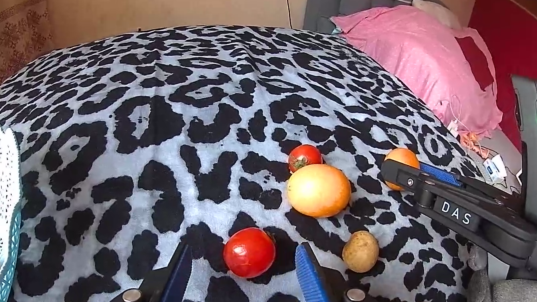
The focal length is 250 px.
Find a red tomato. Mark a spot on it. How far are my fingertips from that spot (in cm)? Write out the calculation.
Where the fingertips would meet: at (241, 251), depth ≈ 13.1 cm
Red tomato: at (249, 252), depth ≈ 12.9 cm
Ahead = object depth − fingertip depth = 12.9 − 13.1 = -0.2 cm
Right of the fingertips ≈ 0.4 cm
Down from the fingertips ≈ 0.0 cm
Straight-line distance = √(ahead² + right² + down²) = √((-0.2)² + 0.4² + 0.0²) = 0.4 cm
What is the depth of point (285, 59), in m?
0.325
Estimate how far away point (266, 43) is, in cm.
36.6
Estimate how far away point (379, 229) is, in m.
0.170
